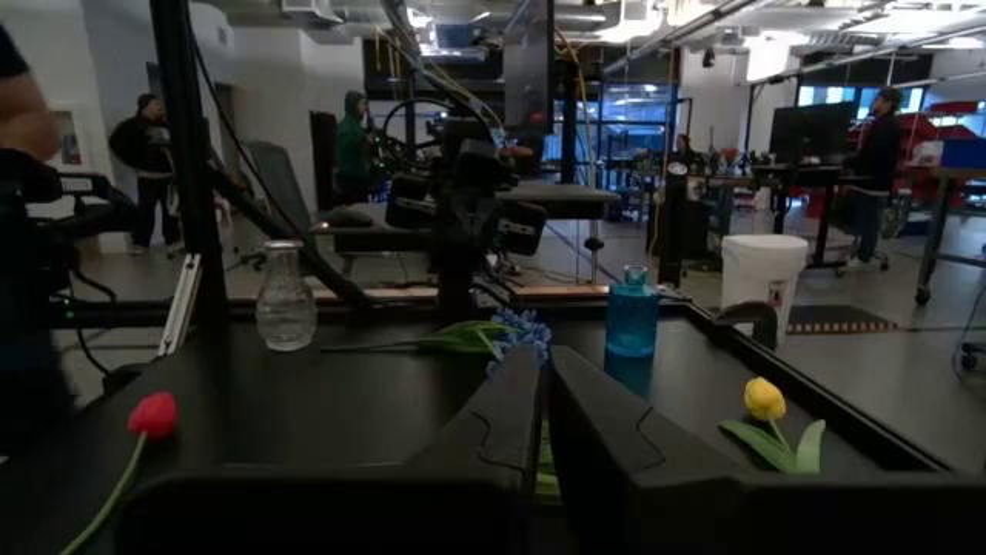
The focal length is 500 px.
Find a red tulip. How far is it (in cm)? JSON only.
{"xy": [156, 413], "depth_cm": 43.1}
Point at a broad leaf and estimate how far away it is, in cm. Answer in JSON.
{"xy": [768, 447], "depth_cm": 41.8}
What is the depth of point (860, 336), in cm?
302.7
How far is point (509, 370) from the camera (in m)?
0.091
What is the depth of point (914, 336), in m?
3.013
